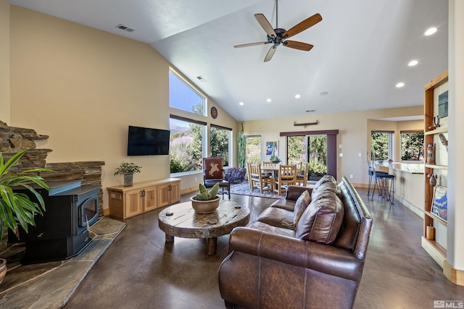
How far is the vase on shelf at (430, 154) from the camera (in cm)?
254.1
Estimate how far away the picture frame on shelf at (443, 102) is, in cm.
230.1
